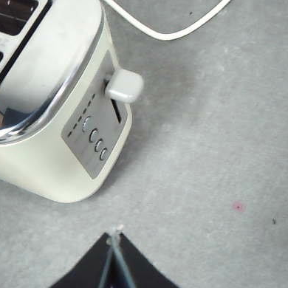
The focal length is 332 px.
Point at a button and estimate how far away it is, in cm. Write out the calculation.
Position in the image: (124, 86)
Opposite edges: (109, 80), (140, 93)
Apparent span = sqrt((140 - 109)**2 + (93 - 80)**2) = 34 px
Real span ~ 3.0 cm
Depth = focal length * real span / apparent span = 332 * 3.0 / 34 = 29.3 cm
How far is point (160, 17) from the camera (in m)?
0.47
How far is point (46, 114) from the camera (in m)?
0.23
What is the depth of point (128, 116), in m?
0.38
